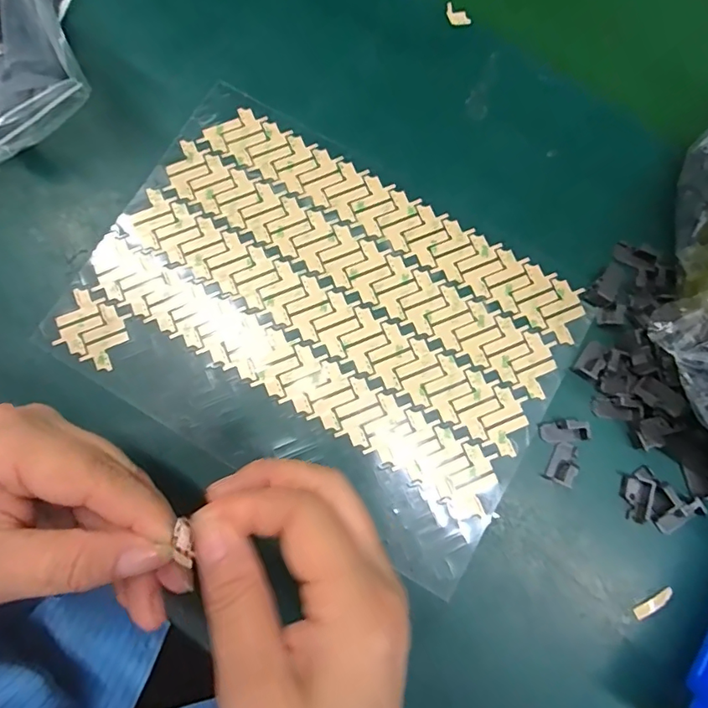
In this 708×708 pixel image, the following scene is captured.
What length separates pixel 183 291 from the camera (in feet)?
0.867

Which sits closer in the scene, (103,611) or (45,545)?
(45,545)

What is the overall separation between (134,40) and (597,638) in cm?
40.4

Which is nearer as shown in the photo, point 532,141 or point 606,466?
point 606,466

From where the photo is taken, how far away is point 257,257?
0.875 feet

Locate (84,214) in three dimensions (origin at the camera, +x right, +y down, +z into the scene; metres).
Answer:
(-0.148, -0.077, 0.273)

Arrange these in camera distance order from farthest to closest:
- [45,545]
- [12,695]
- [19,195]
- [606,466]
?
[19,195]
[606,466]
[12,695]
[45,545]

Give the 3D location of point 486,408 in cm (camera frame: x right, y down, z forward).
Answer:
(6.8, 2.8, 25.4)

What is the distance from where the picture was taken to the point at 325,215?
10.66 inches

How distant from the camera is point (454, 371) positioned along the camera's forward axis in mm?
257

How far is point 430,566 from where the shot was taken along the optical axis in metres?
0.240

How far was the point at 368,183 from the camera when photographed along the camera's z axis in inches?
10.79

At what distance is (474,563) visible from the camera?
0.241 meters

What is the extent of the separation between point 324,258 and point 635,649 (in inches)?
9.59

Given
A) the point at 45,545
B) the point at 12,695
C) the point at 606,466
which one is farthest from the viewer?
the point at 606,466

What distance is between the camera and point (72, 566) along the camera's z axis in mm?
159

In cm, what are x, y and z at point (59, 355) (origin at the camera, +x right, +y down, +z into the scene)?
(-15.3, 0.1, 25.8)

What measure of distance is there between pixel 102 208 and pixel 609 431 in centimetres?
29.5

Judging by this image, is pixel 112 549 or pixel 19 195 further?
pixel 19 195

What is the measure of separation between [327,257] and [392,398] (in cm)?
8.3

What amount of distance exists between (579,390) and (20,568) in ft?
0.811

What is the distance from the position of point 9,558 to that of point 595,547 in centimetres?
24.5

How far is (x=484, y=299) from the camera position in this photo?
0.264 m
